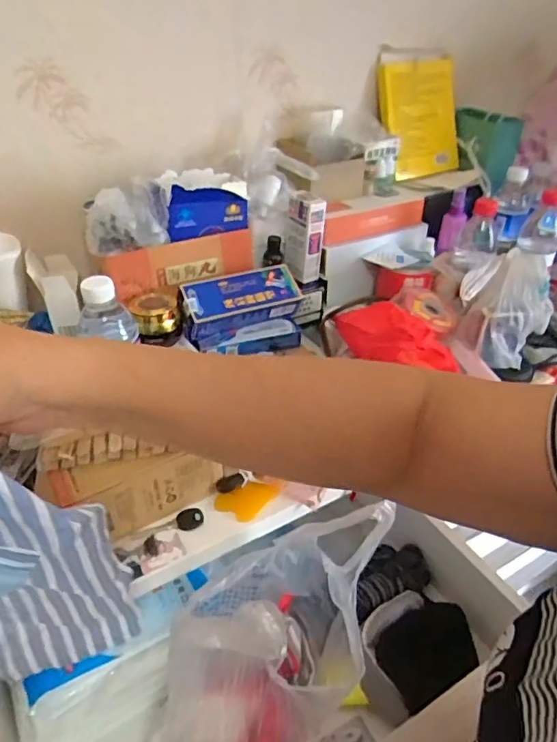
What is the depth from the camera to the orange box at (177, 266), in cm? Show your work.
Opposite edges: (102, 271), (252, 238)
Actual size across the view ≈ 20.6 cm
Apparent size = √((252 - 102)² + (271 - 238)²) = 154 px
Focal length ≈ 520 px
Depth = focal length · actual size / apparent size = 520 · 20.6 / 154 = 69.6 cm
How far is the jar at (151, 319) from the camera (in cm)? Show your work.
Opposite edges: (129, 311), (180, 311)
Actual size across the view ≈ 6.5 cm
Apparent size = 180 - 129 = 51 px
Depth = focal length · actual size / apparent size = 520 · 6.5 / 51 = 66.3 cm
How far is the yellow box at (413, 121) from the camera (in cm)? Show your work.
Opposite edges: (412, 50), (420, 178)
Actual size across the view ≈ 21.6 cm
Apparent size = √((420 - 412)² + (178 - 50)²) = 128 px
Depth = focal length · actual size / apparent size = 520 · 21.6 / 128 = 87.8 cm
